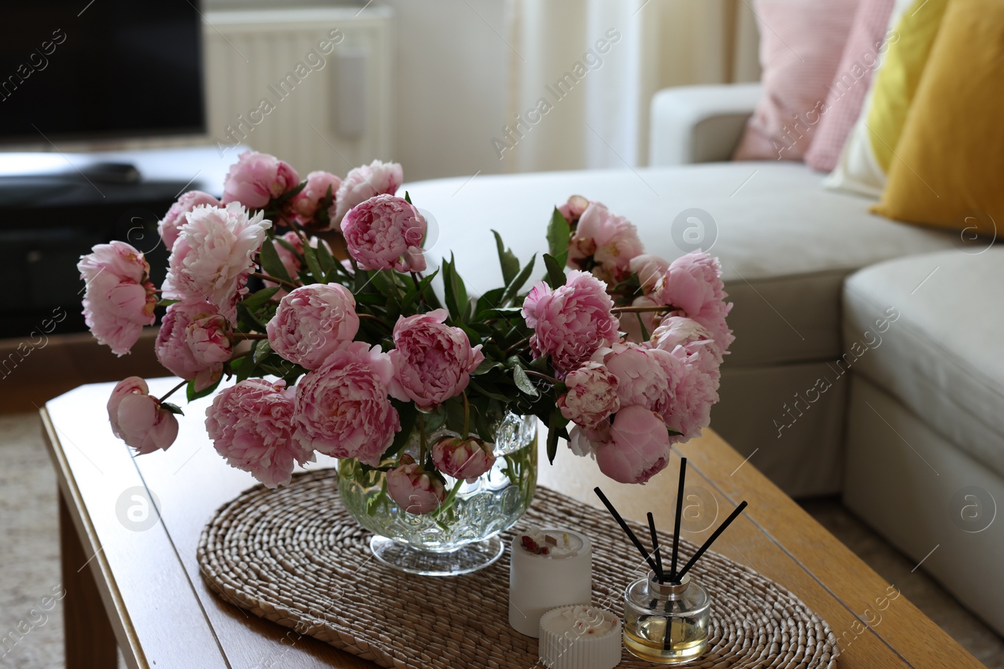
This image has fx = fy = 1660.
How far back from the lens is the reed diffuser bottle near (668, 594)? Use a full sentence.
The distance from the camera to the reed diffuser bottle near (668, 594) is 1.32 meters.
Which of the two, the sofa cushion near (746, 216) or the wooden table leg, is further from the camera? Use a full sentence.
Between the sofa cushion near (746, 216) and the wooden table leg, the object deeper in the scene is the sofa cushion.
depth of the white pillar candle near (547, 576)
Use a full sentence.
The camera sees the white pillar candle near (547, 576) at a depth of 1.33 meters.
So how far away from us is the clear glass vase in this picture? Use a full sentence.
The z-distance from the camera to the clear glass vase is 1.37 meters.
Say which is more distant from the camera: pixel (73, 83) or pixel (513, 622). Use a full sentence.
Between pixel (73, 83) and pixel (513, 622), the one lying at greater depth is pixel (73, 83).
